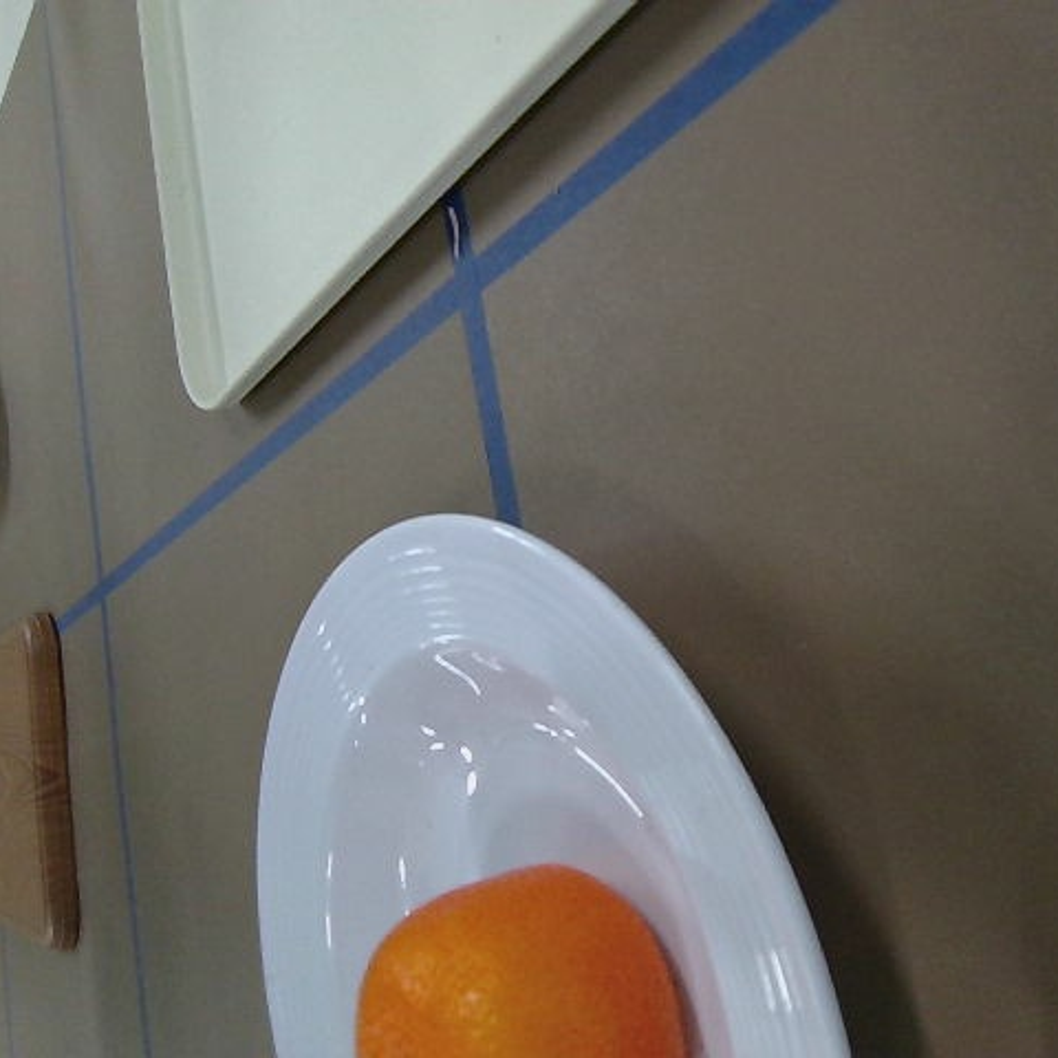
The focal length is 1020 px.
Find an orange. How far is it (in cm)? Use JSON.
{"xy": [525, 964], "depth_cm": 19.6}
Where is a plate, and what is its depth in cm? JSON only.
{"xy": [481, 717], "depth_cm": 25.2}
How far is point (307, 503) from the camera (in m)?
0.37
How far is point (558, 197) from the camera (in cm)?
25.1
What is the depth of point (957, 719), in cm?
17.2
